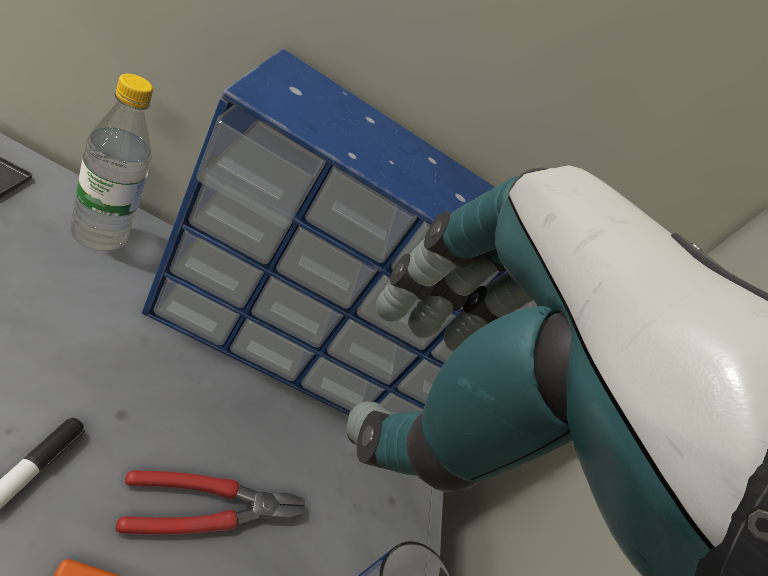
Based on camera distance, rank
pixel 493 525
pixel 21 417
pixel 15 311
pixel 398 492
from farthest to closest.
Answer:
pixel 493 525 > pixel 398 492 > pixel 15 311 > pixel 21 417

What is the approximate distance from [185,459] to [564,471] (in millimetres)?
468

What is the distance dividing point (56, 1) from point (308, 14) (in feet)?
0.943

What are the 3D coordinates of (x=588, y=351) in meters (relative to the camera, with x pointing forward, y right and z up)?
(0.084, 0.035, -0.011)

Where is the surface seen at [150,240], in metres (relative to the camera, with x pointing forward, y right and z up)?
(0.656, -0.310, 0.063)

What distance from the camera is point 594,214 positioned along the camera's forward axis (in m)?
0.107

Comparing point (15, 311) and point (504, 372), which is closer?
point (504, 372)

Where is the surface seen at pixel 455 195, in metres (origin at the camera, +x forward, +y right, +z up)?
(0.508, 0.073, 0.095)

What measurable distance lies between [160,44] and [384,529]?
1.983 feet

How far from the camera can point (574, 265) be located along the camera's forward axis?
9.9 cm

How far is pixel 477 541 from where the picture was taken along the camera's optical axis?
0.735 metres

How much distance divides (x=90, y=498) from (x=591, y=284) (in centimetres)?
48.4

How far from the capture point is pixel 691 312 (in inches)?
2.99

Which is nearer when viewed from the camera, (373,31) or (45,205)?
(373,31)

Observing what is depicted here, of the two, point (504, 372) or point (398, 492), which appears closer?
point (504, 372)

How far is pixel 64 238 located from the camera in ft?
1.933

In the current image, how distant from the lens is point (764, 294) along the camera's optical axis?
80mm

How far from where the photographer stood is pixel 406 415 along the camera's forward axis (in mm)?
145

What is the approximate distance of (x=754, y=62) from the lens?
489mm

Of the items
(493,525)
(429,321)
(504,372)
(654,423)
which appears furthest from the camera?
(493,525)

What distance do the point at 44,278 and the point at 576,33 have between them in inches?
24.34

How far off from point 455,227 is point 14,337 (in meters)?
0.507

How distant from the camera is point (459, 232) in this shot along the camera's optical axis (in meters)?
0.163
